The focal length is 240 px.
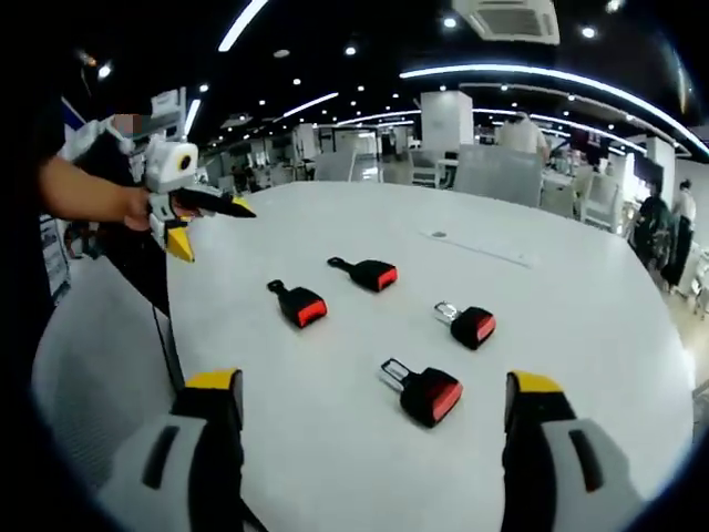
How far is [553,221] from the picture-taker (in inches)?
26.25

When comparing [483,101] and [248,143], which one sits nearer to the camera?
[483,101]

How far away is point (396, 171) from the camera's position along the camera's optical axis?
16.832 ft

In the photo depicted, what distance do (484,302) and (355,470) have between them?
29.3cm

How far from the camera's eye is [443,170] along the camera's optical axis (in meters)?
3.069

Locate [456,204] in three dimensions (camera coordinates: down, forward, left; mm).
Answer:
(-262, 831, -365)

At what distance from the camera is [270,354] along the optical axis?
10.65 inches

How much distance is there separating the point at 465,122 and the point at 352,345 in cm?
538.8

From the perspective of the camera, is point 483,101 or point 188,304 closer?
point 188,304

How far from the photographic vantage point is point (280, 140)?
5.836 meters

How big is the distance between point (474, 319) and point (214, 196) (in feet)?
1.254

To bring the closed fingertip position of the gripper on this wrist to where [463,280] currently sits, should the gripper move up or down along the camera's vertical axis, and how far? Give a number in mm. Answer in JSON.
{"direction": "up", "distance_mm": 46}

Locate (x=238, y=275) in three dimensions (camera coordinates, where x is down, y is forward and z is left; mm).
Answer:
(7, 461, 271)

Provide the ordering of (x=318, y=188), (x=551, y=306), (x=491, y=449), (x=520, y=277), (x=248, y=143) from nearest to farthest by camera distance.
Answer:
(x=491, y=449) → (x=551, y=306) → (x=520, y=277) → (x=318, y=188) → (x=248, y=143)

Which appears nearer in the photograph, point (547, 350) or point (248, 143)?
point (547, 350)

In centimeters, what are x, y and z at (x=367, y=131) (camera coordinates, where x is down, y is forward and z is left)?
(-394.6, 572.8, -12.5)

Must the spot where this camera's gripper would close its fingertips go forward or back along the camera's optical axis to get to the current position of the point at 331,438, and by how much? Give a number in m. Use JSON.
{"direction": "forward", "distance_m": 0.051}

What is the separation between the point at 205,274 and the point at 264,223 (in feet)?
1.169

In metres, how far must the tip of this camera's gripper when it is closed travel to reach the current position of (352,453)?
0.106

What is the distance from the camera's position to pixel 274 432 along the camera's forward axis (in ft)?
0.585

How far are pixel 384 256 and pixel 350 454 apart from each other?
37.8cm

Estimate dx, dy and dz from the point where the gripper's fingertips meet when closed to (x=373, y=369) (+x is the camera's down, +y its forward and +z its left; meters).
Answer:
(0.047, 0.120, -0.008)

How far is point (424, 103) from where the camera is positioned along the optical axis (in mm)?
4088

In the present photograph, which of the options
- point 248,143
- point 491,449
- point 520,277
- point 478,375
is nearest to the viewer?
point 491,449

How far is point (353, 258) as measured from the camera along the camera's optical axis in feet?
1.586

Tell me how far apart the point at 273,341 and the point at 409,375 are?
0.599 ft

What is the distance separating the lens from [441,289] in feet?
1.198
